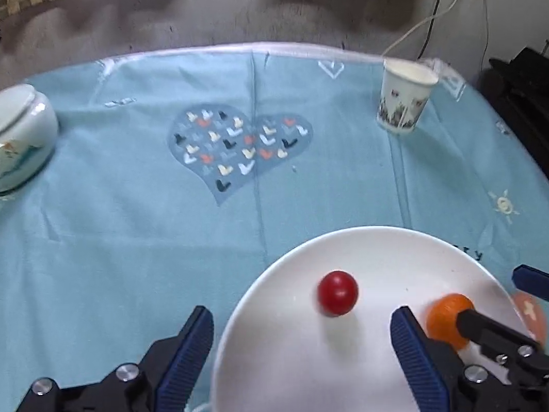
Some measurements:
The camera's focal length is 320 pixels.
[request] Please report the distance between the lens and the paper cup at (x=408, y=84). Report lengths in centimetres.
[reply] 33 cm
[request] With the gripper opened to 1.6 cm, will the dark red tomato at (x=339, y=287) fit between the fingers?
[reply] no
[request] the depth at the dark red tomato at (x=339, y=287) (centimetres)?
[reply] 21 cm
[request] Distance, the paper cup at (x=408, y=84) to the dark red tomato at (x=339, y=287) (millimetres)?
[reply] 262 mm
